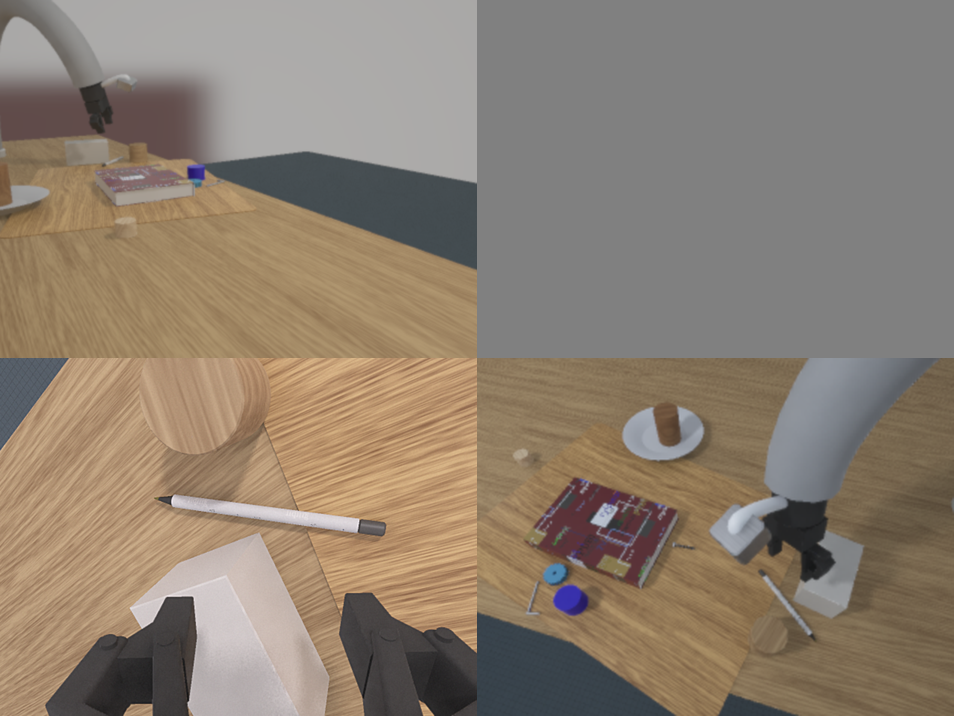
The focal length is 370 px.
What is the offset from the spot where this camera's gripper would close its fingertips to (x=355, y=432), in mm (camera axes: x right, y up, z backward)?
(48, 79, -61)

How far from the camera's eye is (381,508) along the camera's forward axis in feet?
0.632

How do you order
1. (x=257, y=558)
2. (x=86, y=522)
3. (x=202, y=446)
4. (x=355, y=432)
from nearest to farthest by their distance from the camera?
1. (x=202, y=446)
2. (x=355, y=432)
3. (x=257, y=558)
4. (x=86, y=522)

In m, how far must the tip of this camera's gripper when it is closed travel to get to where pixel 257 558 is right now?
0.085

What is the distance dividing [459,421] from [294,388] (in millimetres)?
78

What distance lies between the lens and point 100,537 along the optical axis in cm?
26.2

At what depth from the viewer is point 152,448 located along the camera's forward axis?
22.4cm

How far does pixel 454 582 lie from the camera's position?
0.194 meters

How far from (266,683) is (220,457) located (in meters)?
0.125

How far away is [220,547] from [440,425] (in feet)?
0.439

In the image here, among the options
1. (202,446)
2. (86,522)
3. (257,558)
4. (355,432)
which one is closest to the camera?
(202,446)

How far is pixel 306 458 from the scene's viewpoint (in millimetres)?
196

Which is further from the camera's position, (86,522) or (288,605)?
(86,522)

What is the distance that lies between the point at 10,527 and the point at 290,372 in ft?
0.789

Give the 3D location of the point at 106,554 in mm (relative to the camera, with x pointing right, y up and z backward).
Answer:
(-95, -13, -266)

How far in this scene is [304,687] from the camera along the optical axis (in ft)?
0.667

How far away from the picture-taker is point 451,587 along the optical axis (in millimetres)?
196

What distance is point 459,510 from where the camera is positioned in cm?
18.1

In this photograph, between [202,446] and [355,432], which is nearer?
[202,446]

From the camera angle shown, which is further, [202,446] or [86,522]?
[86,522]

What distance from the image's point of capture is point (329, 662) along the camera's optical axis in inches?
9.41

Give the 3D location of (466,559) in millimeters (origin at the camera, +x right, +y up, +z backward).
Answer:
(117, -12, -189)

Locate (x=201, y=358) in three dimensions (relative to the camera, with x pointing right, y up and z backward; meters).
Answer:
(-0.015, 0.071, -0.148)

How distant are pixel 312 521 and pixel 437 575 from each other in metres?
0.072

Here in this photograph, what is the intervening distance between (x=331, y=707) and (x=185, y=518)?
0.531 feet

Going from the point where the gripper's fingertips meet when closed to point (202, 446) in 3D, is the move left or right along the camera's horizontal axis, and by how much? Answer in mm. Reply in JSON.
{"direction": "left", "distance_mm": 26}
